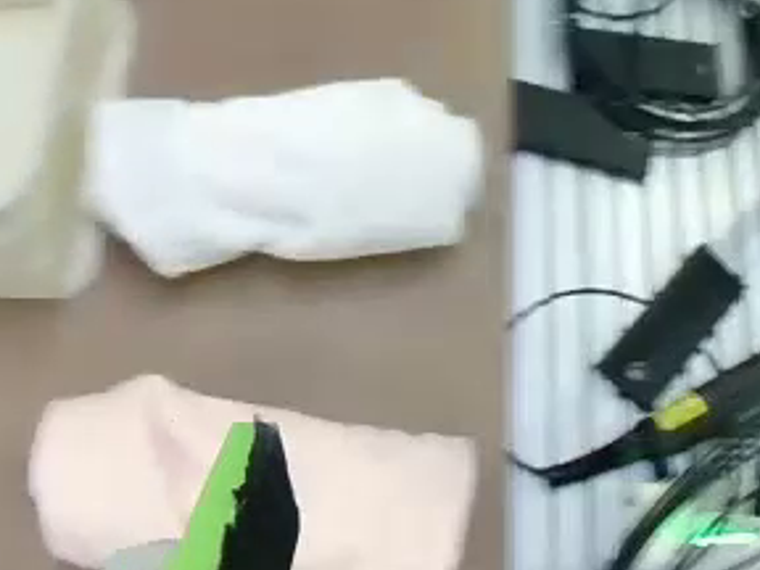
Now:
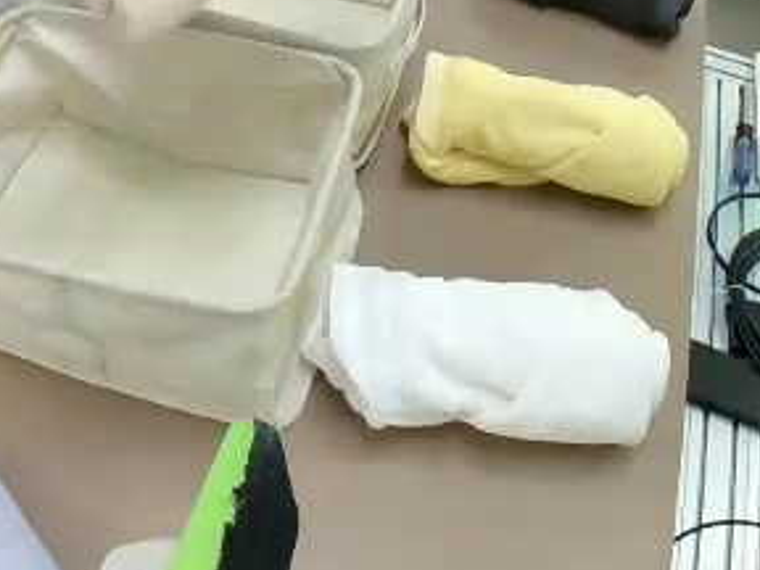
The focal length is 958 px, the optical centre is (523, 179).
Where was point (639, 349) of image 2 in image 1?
[444, 142]
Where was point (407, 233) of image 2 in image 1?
[183, 36]
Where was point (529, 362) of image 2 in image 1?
[318, 183]
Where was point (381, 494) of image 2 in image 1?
[193, 343]
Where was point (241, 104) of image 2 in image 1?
out of view
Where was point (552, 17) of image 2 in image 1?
out of view
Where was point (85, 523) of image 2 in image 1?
out of view
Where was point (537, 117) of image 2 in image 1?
out of view
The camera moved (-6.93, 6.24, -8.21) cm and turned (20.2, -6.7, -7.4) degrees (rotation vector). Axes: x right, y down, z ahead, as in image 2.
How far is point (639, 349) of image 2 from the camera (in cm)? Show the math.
Same point in image 1: (444, 142)
Lens distortion: small
Corrected for the turn = (444, 142) rotated by (-20.2, 6.7, 7.4) degrees = (539, 486)
Disparity in y = 486 - 349 = 137 px
Pixels from centre = 486 - 179 = 307 px
Depth = (focal length · move down - pixels from centre · move ahead) / disparity = (958 · 6.24 - 307 · (-8.21)) / 137 = (5977.92 - (-2520.47)) / 137 = 8498.39 / 137 = 62.0 cm
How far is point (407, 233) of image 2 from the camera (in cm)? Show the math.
Same point in image 1: (183, 36)
Lens distortion: too large to triangulate
Depth ≈ 72.9 cm
